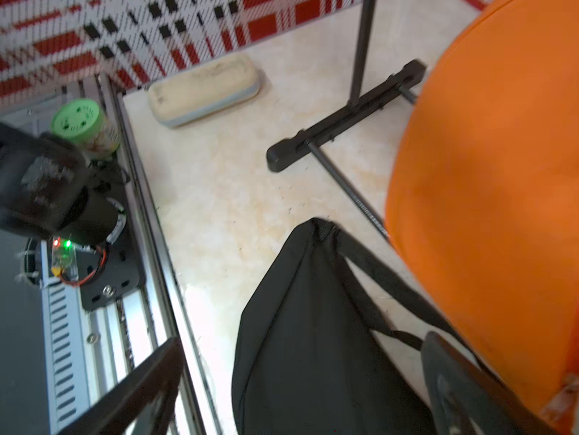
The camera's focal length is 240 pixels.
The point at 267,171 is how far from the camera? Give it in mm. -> ~368 millimetres
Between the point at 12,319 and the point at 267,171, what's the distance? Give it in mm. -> ~359 millimetres
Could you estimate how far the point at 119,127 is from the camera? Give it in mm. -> ~409 millimetres
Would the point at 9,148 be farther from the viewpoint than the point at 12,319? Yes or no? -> no
